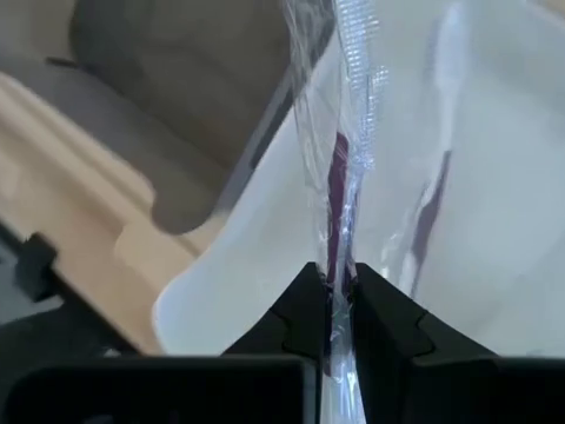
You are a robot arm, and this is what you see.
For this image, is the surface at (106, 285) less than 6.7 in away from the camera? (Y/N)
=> N.
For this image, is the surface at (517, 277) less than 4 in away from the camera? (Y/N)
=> N.
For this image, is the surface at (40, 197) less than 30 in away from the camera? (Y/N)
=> Y.
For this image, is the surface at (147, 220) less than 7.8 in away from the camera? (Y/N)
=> N.
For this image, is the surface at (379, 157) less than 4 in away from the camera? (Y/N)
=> N.
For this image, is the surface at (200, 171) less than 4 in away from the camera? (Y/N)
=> N.
